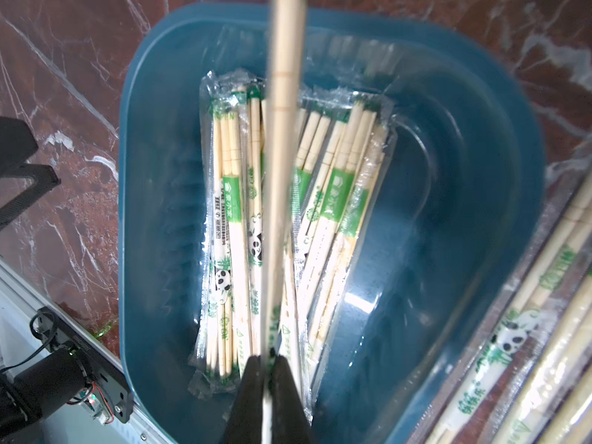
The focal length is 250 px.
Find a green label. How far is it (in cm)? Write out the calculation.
Position in the image: (340, 179)
Edge pixels: (328, 218), (343, 171)
Span in pixels = √((343 - 328)² + (218 - 171)²) = 49 px
True span ≈ 2.6 cm
Depth = focal length · true span / span in pixels = 250 · 2.6 / 49 = 13.3 cm
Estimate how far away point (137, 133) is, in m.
0.127
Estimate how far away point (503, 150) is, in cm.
7.1
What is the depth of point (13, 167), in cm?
12.2
